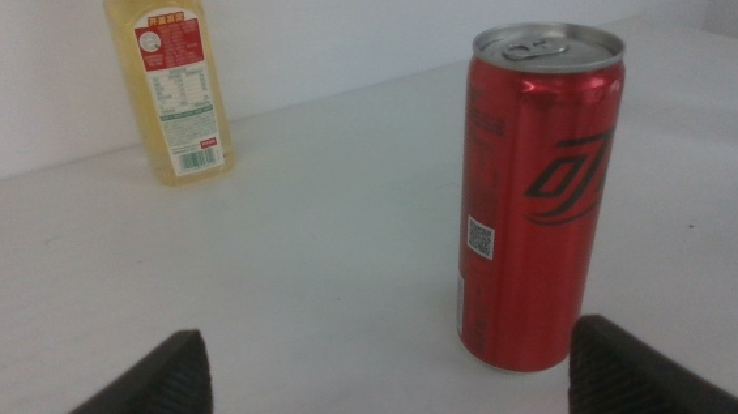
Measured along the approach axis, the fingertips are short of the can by 105 mm.
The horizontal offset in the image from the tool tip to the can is 54 mm to the right.
